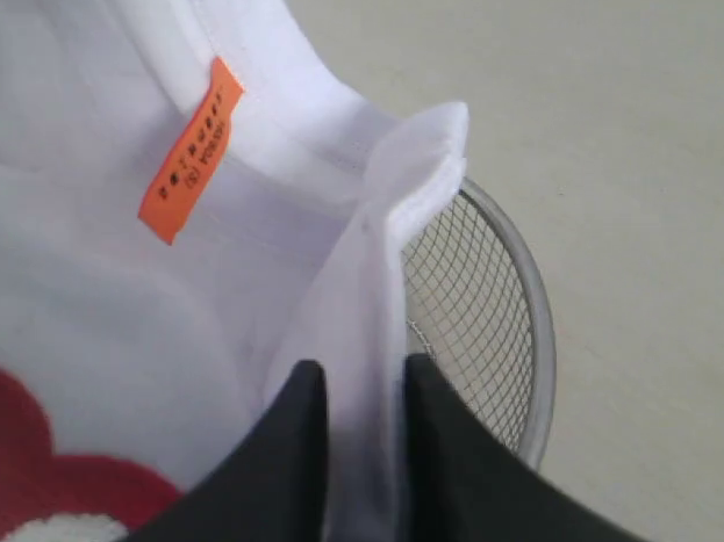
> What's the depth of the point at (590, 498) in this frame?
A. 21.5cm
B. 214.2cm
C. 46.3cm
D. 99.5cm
A. 21.5cm
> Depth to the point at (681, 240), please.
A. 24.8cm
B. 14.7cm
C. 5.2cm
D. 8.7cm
A. 24.8cm
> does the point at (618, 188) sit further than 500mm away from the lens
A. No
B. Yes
A. No
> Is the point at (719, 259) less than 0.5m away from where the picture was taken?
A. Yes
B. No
A. Yes
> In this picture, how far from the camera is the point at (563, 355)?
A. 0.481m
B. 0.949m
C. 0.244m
C. 0.244m
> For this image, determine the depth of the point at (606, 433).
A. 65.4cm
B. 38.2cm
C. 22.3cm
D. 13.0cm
C. 22.3cm
